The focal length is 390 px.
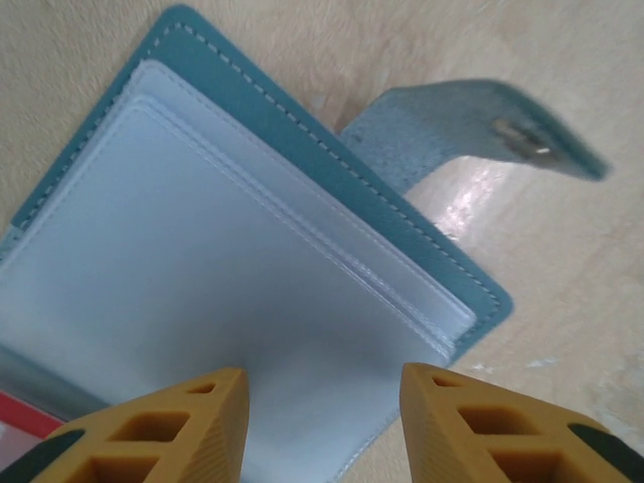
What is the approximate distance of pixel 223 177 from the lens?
0.083 metres

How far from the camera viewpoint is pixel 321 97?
8.8 centimetres

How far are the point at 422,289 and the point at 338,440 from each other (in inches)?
1.83

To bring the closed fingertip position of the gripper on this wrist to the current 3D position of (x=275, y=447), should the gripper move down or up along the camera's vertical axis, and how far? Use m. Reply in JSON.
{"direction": "down", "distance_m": 0.020}

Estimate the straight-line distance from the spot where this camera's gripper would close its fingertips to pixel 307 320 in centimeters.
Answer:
1.5

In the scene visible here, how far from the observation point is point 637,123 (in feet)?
0.324

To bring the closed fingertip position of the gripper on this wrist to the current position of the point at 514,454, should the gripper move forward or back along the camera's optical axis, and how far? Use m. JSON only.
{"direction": "back", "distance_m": 0.035}

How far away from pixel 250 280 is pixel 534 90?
8.1 cm

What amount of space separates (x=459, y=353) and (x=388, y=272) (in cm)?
3.1

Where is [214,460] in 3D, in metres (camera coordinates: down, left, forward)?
(0.039, 0.018, 0.069)

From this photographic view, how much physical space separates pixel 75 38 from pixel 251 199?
48mm

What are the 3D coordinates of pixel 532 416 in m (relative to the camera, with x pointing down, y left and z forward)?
(0.030, -0.037, 0.066)

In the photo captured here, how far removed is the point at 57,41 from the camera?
0.078 metres

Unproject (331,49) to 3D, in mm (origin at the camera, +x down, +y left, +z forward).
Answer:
(-41, -3, 85)

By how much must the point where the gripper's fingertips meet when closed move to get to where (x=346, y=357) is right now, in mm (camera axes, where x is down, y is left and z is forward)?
(-5, -6, 3)

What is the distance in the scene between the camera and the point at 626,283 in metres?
0.111

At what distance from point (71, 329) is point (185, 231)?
0.035 metres

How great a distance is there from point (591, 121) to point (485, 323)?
5.7 cm

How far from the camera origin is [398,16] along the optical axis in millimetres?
85

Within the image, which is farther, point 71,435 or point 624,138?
point 624,138

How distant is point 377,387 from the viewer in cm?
10.0

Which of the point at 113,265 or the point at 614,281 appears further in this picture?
the point at 614,281

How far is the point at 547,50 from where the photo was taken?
9.1 cm

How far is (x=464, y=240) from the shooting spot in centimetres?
10.1

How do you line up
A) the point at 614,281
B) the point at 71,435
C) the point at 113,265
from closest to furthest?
1. the point at 71,435
2. the point at 113,265
3. the point at 614,281

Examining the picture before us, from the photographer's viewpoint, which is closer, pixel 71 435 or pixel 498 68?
pixel 71 435

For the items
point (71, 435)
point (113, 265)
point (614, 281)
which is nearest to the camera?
point (71, 435)
